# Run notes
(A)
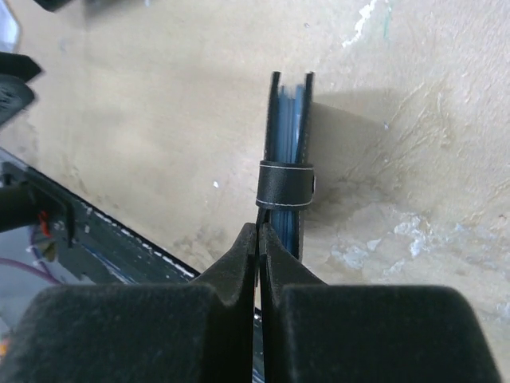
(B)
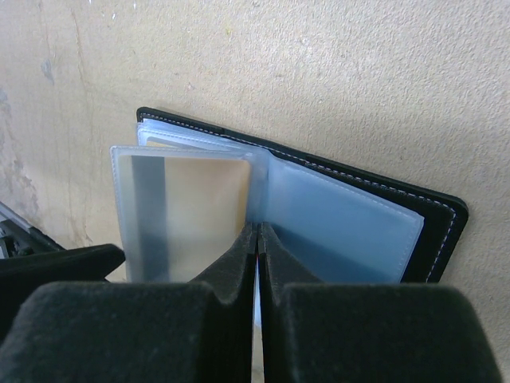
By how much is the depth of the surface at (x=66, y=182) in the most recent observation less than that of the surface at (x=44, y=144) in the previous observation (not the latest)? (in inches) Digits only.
6.2
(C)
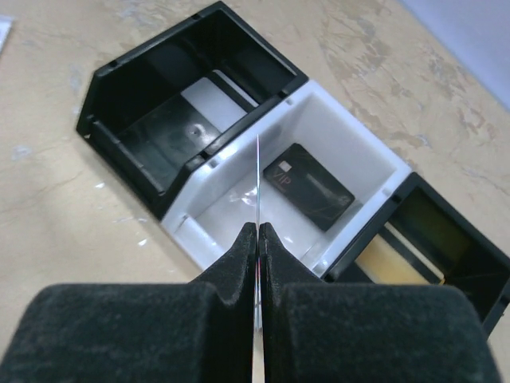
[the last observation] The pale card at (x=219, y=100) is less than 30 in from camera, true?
yes
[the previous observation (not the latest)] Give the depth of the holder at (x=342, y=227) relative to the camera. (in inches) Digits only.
4.7
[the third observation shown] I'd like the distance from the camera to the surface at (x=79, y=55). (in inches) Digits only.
13.6
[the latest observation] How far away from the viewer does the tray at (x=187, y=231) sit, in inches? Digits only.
10.1
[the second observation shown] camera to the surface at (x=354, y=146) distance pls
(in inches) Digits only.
4.6
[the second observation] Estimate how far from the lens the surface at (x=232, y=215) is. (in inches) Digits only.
5.8
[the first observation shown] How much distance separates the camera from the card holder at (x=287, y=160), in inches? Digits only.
5.7
